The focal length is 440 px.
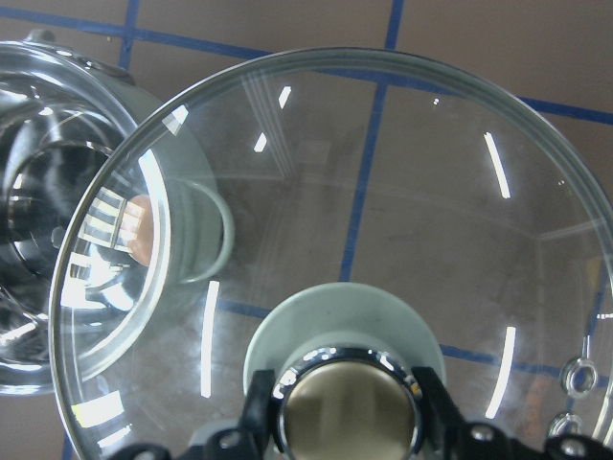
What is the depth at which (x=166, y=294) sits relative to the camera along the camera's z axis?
0.812ft

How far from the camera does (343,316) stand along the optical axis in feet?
0.501

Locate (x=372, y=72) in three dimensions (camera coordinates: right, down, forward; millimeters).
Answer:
(27, -69, 197)

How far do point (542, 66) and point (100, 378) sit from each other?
42.1cm

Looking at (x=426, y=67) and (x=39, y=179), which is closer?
(x=426, y=67)

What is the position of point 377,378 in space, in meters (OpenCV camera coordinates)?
(0.019, 0.043, 0.128)

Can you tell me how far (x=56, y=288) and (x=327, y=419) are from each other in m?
0.138

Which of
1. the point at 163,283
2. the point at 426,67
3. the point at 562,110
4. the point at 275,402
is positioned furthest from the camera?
the point at 562,110

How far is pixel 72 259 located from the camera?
0.198m

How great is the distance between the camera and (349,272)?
0.390m

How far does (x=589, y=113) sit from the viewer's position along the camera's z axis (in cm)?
39.8

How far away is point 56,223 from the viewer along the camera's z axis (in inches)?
15.95

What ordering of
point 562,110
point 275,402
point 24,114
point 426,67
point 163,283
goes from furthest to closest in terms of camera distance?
point 562,110 > point 24,114 > point 163,283 > point 426,67 > point 275,402

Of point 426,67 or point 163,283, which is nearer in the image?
point 426,67

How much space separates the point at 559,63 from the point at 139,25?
38.8 centimetres

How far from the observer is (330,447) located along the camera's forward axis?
127mm

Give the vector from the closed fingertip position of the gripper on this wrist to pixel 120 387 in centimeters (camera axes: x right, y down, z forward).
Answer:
(-10.2, 1.7, 5.1)

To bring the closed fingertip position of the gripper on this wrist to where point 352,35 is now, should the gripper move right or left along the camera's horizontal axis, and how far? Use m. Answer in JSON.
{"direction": "right", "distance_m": 0.026}

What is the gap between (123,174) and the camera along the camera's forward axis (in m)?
0.199

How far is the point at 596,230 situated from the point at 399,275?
0.636 feet

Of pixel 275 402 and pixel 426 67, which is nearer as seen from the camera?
pixel 275 402

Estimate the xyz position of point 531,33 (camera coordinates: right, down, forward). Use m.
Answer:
(0.197, -0.175, 0.397)

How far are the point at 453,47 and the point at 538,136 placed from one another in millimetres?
237

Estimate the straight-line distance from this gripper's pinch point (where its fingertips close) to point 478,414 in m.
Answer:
0.212

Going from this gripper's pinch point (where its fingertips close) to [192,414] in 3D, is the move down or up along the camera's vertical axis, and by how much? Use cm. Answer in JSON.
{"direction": "down", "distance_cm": 3.8}

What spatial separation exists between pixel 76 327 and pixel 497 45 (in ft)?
1.307

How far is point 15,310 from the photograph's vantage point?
38.5 cm
